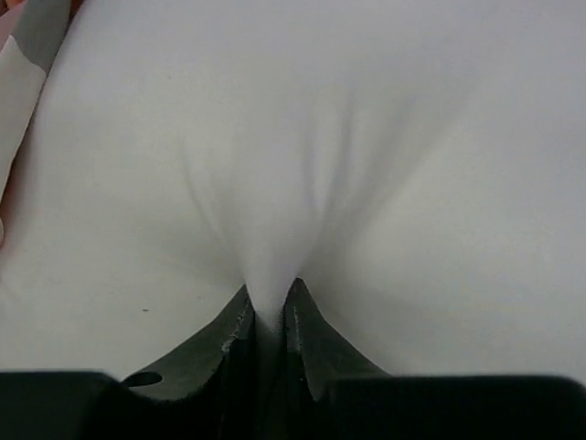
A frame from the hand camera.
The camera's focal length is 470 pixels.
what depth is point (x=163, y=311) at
It's about 16 cm away.

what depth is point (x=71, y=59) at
It's about 20 cm away.

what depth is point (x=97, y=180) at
It's about 18 cm away.

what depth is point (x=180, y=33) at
It's about 19 cm away.

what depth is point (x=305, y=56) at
It's about 18 cm away.

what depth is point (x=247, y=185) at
It's about 17 cm away.

